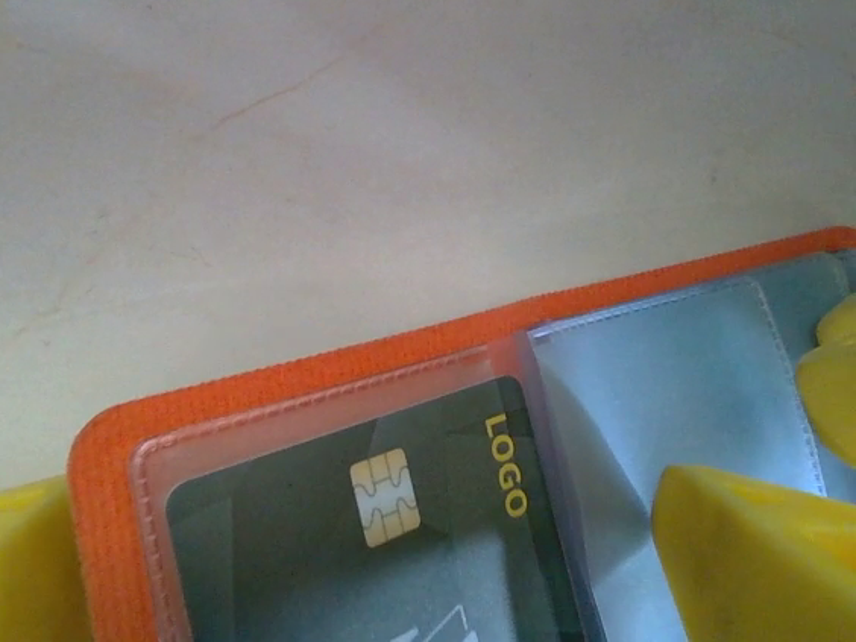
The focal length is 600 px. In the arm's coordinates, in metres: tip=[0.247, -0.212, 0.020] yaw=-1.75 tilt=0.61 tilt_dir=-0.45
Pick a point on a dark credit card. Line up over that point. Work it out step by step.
Dark credit card: pixel (281, 551)
Spot straight below the gripper: (381, 499)
Gap right in the image ≈ -0.016 m
Gap up in the image ≈ -0.004 m
Image right, in the arm's axes = (cos(yaw), sin(yaw)) = (cos(-1.75), sin(-1.75)) = (-0.178, -0.984)
Image up, in the arm's axes = (-sin(yaw), cos(yaw)) = (0.984, -0.178)
Move = gap right × image right + gap up × image up = -0.016 × (-0.178, -0.984) + (-0.004) × (0.984, -0.178) = (-0.001, 0.016) m
Target = tip + move = (0.247, -0.212) + (-0.001, 0.016) = (0.246, -0.196) m
Distance to move = √((-0.001)² + 0.016²) = 0.016 m
Lined up before moving (within 0.02 m)? 0.016 < 0.02, so yes
